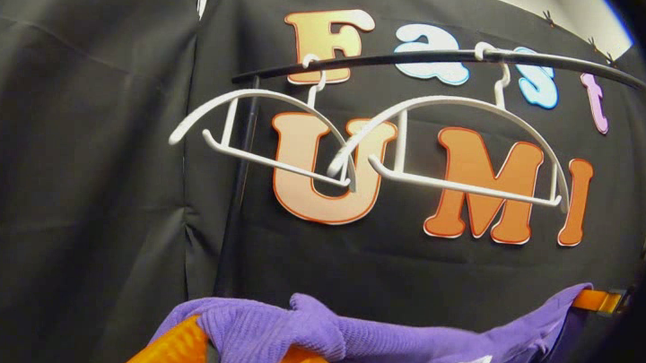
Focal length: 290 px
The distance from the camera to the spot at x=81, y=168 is 39.6 centimetres.
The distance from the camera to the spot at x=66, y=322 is 32.8 centimetres.
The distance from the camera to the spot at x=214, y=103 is 24.4 centimetres.
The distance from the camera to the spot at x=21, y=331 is 20.9 centimetres.
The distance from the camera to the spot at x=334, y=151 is 75.2 centimetres.
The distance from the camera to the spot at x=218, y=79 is 79.1 centimetres.
